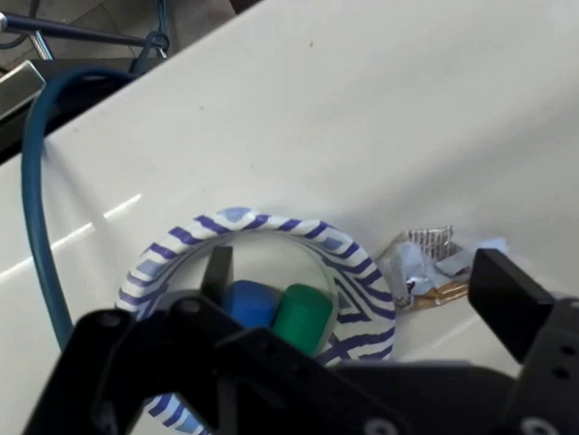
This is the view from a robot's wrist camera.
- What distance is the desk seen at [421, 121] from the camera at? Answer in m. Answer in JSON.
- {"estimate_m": 0.24}
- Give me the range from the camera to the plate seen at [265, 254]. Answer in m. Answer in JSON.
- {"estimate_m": 0.26}
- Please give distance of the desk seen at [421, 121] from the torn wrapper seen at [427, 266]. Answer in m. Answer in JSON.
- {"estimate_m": 0.08}
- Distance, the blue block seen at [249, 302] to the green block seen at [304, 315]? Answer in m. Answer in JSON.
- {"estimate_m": 0.03}
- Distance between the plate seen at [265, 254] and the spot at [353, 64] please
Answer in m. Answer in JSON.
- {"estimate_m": 0.11}
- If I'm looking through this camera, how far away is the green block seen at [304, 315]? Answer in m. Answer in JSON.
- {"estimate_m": 0.25}
